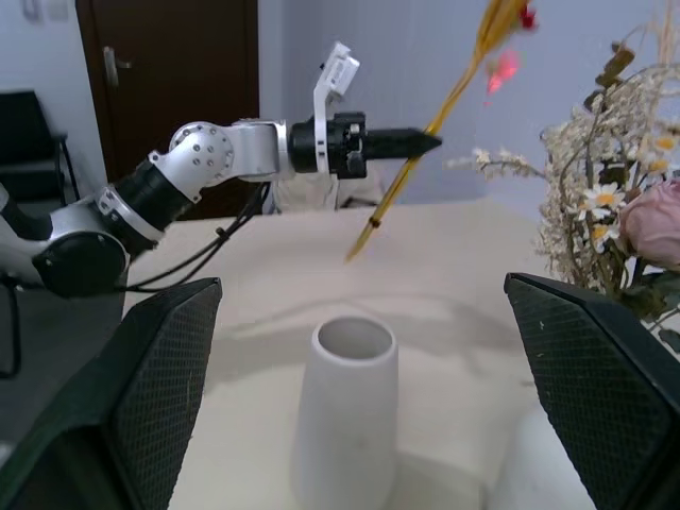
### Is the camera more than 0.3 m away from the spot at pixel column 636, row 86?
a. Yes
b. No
b

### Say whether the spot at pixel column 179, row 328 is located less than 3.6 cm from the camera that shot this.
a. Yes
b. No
b

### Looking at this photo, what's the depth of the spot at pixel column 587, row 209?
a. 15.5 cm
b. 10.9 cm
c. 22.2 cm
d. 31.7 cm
c

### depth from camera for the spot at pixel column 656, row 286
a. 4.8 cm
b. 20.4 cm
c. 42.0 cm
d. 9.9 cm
b

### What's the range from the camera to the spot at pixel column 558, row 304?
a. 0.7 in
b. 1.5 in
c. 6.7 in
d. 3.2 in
d

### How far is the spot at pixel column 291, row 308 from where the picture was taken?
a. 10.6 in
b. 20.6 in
b

